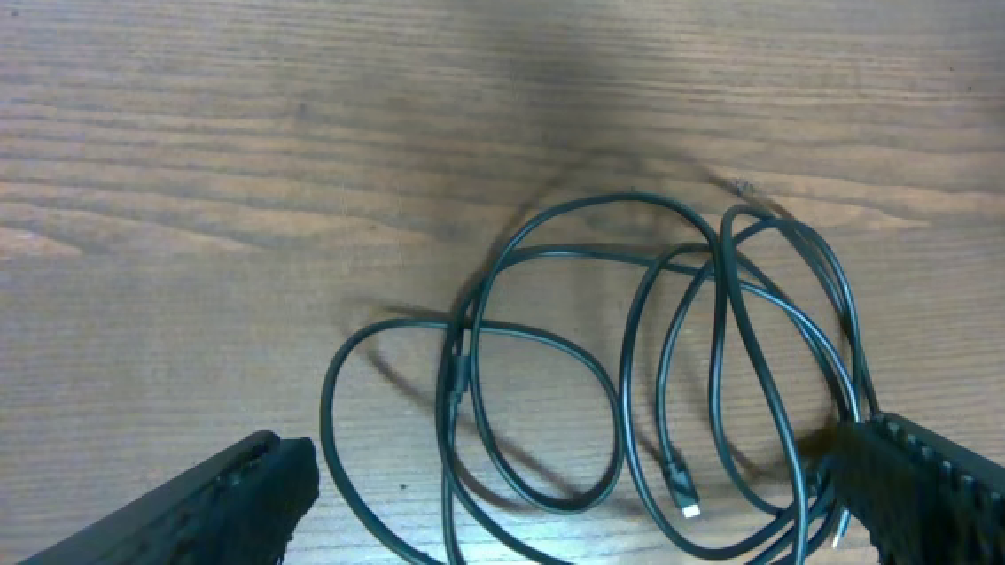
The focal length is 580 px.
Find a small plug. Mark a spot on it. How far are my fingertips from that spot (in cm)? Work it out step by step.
Where the fingertips would meet: pixel (565, 454), depth ≈ 9.5 cm
Small plug: pixel (679, 480), depth ≈ 27.9 cm
Forward = object depth - fingertip depth = 27.9 - 9.5 = 18.4 cm
Right of the fingertips ≈ 5.3 cm
Down from the fingertips ≈ 7.8 cm
Straight-line distance = √(forward² + right² + down²) = √(18.4² + 5.3² + 7.8²) = 20.7 cm
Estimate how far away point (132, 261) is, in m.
0.266
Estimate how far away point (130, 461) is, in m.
0.248
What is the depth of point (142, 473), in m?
0.248
